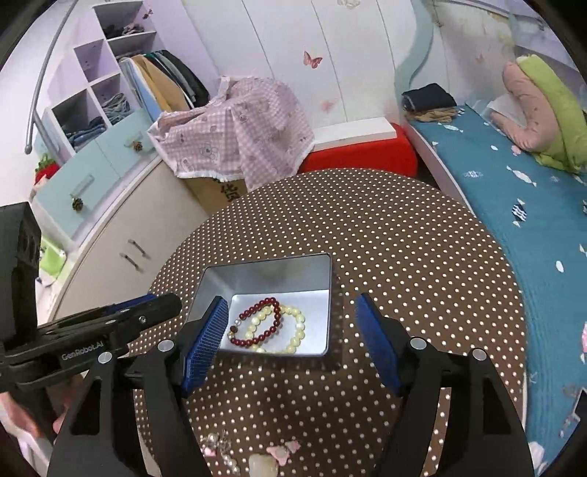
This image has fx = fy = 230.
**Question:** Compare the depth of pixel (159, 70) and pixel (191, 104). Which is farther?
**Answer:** pixel (191, 104)

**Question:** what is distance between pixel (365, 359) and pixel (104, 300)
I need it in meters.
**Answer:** 0.855

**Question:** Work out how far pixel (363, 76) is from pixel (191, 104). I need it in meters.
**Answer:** 1.093

